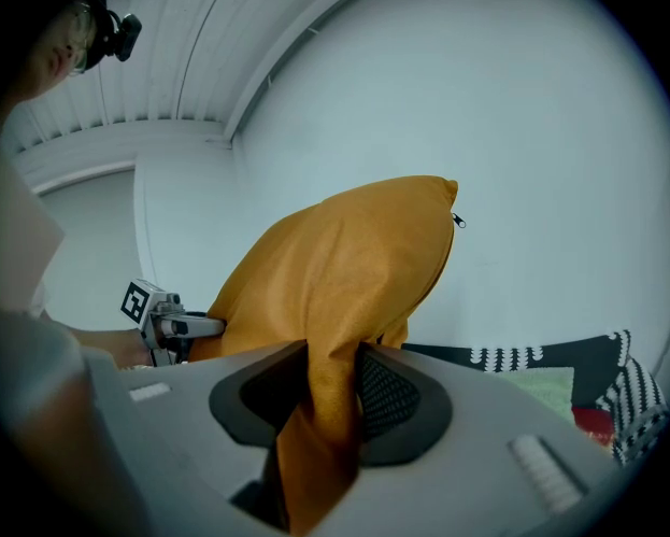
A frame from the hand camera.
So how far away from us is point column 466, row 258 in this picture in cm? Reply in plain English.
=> That's 63.6 centimeters.
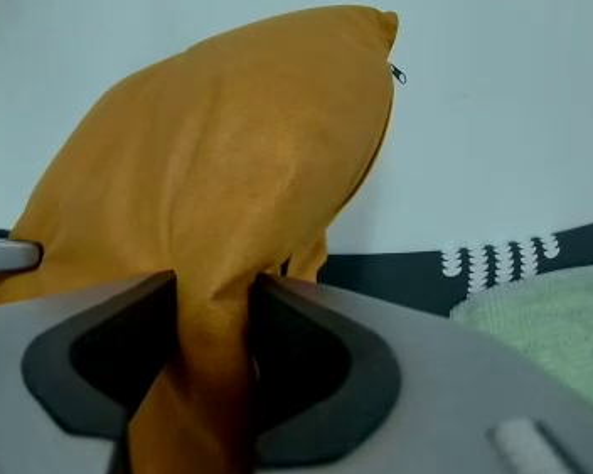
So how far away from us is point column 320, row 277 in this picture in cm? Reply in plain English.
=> That's 93.7 centimeters.
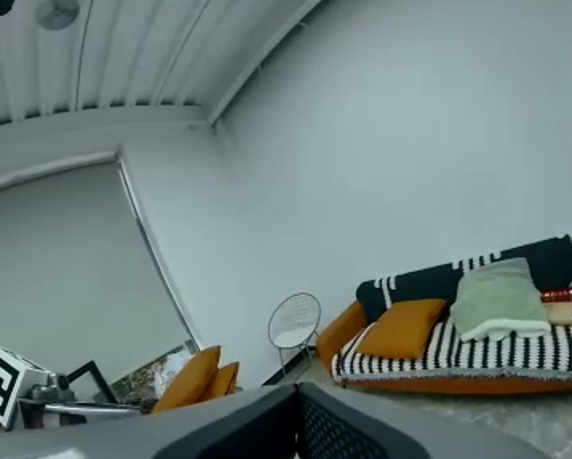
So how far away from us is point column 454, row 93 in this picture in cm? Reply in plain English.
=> That's 140.1 centimeters.
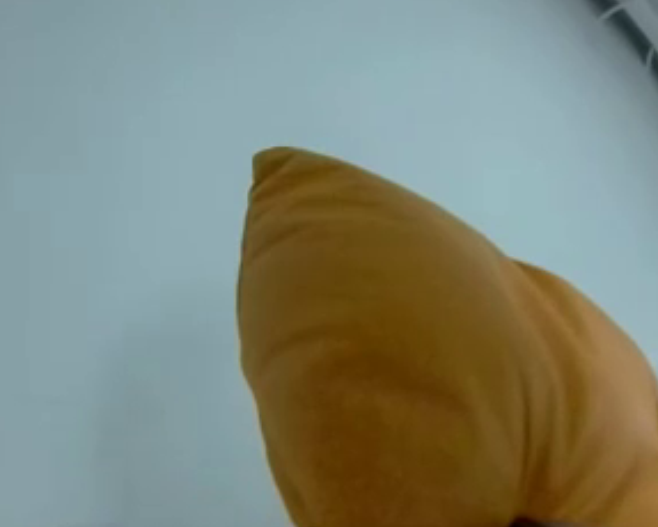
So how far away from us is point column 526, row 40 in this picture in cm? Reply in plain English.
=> That's 113.7 centimeters.
